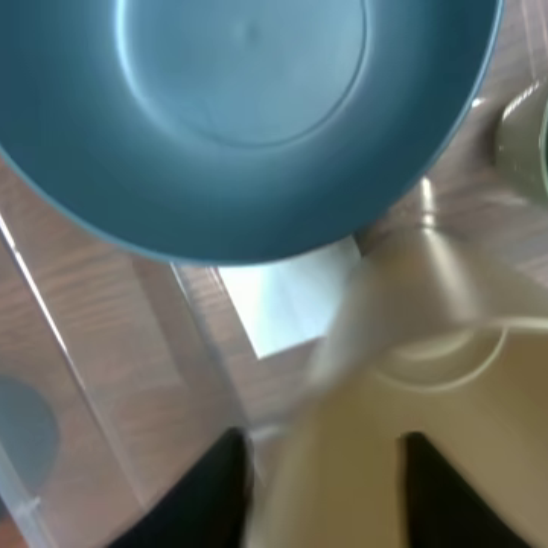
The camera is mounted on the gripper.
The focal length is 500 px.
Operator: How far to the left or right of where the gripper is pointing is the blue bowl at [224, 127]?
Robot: left: 0.045 meters
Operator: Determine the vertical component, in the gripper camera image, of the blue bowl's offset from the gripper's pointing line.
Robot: up: 0.036 meters
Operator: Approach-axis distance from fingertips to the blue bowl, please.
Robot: 0.151 meters
